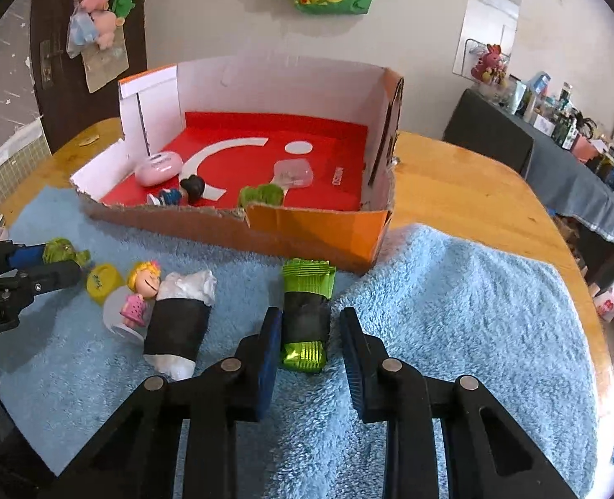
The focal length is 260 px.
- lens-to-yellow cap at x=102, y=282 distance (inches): 5
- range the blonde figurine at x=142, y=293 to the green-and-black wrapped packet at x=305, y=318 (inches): 4
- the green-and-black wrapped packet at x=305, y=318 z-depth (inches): 5
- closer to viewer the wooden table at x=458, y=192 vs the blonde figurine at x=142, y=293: blonde figurine
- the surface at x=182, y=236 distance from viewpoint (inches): 7
